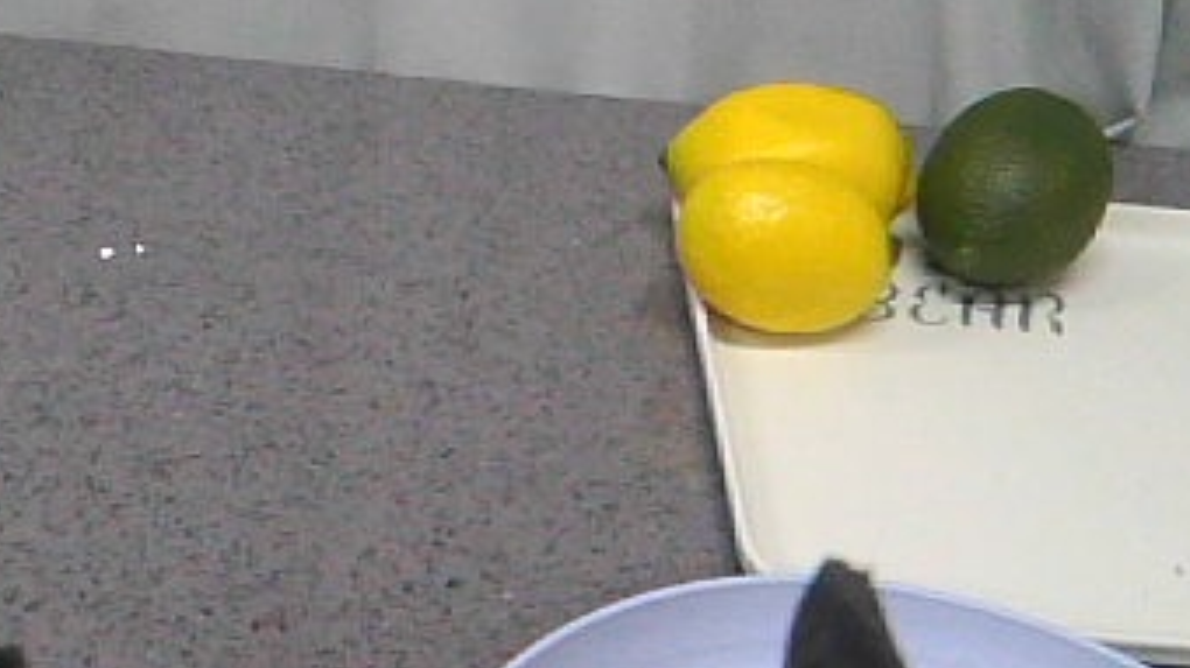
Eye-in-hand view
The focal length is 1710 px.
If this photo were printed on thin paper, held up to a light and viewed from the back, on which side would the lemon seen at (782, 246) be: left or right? left
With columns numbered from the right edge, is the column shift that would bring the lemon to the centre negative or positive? positive
